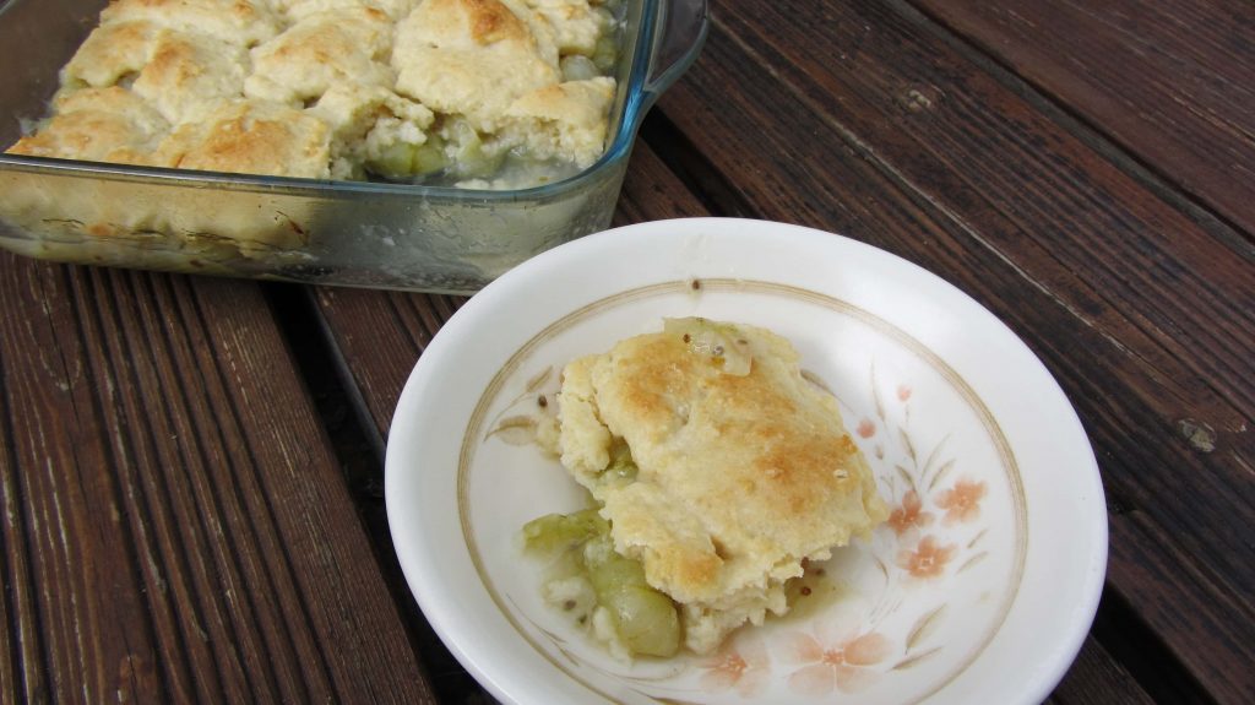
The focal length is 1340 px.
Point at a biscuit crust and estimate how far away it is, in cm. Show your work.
Pixel: (716, 468)
Edges: (608, 353), (800, 574)
Span in the image = √((800 - 608)² + (574 - 353)²) = 293 px
Real span ≈ 7.0 cm
Depth = focal length · real span / span in the image = 1340 · 7.0 / 293 = 32.0 cm
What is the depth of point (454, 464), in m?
0.319
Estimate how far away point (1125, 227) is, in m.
0.442
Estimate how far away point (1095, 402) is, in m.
0.384
